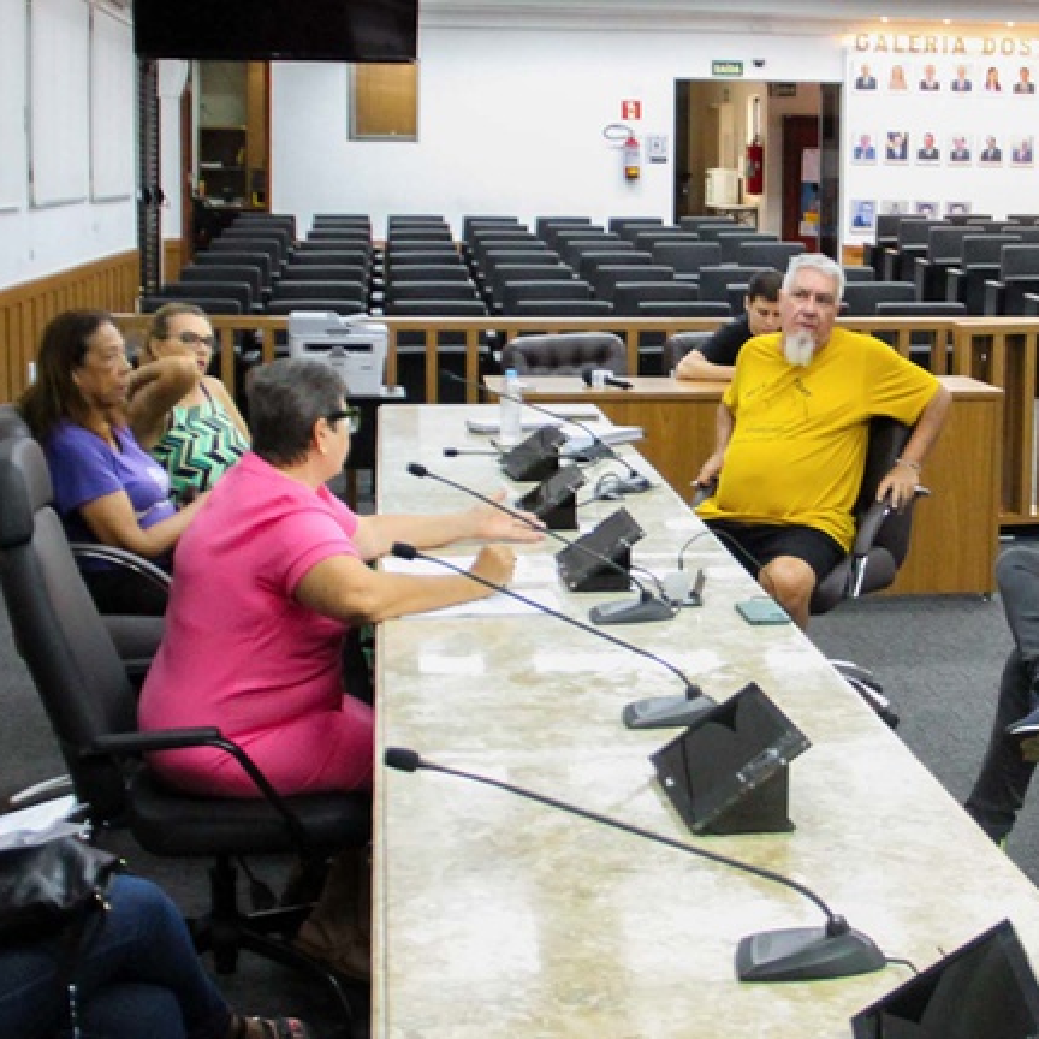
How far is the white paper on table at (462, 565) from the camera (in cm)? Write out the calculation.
Edges: (382, 561), (562, 610)
Real size ≈ 35.1 cm
Apparent size = √((562 - 382)² + (610 - 561)²) = 187 px
Focal length ≈ 2010 px
Distance = focal length × real size / apparent size = 2010 × 35.1 / 187 = 377.3 cm
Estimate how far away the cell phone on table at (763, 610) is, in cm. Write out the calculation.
Edges: (735, 610), (786, 610)
Real size ≈ 9.0 cm
Apparent size = 786 - 735 = 51 px
Distance = focal length × real size / apparent size = 2010 × 9.0 / 51 = 354.7 cm
